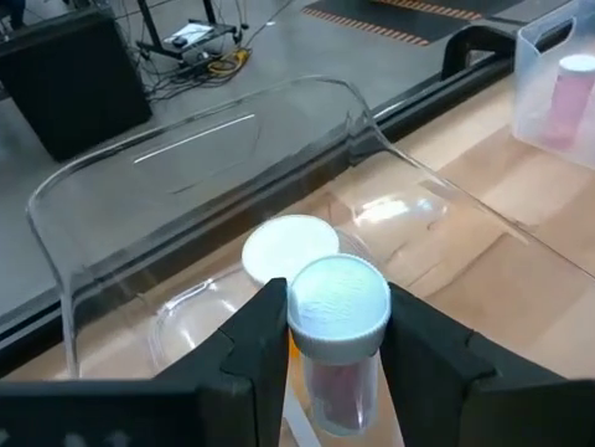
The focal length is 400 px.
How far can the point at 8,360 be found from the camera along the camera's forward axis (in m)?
0.238

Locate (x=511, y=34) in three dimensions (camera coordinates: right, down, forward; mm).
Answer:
(212, -188, 397)

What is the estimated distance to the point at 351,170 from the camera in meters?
0.335

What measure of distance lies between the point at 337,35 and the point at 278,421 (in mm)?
3036

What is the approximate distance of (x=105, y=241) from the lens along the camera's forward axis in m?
0.229

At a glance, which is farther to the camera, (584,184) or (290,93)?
(584,184)

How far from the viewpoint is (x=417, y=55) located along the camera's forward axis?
2369 mm

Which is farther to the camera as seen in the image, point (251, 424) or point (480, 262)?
point (480, 262)

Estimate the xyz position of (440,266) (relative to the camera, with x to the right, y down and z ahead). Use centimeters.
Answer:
(8.9, 2.7, 25.0)

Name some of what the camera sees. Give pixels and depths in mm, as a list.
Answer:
- white-capped bottle [337,335]: 86 mm

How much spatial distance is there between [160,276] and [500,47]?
0.390m

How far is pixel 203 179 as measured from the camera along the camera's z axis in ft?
0.776

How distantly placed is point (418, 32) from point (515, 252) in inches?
108.12

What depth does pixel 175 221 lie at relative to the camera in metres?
0.257

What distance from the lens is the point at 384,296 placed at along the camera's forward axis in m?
0.093

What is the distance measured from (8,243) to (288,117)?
1.939 meters

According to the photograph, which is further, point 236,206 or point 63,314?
point 236,206

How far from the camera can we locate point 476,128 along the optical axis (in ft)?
1.148
